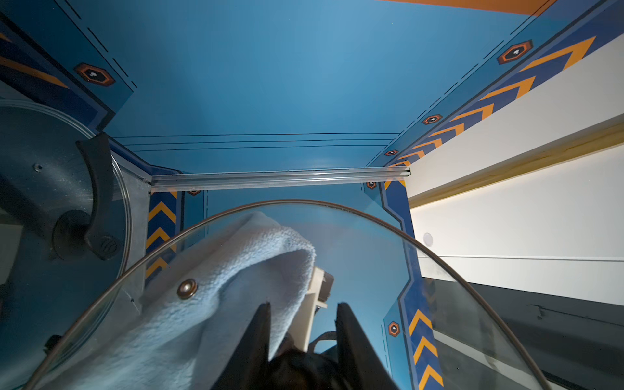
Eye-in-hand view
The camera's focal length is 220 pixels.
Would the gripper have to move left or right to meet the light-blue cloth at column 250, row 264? Left
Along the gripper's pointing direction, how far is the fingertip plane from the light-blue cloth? 0.059 m
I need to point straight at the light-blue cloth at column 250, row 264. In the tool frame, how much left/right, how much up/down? Left by 0.041 m, then down by 0.031 m
